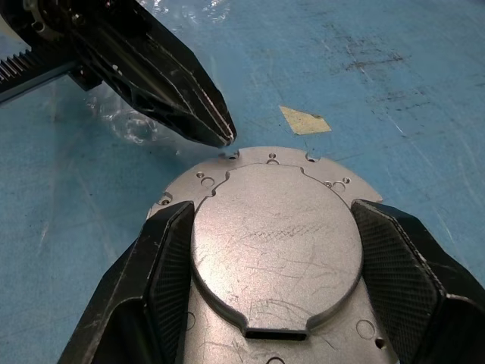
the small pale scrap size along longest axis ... 2.9 cm
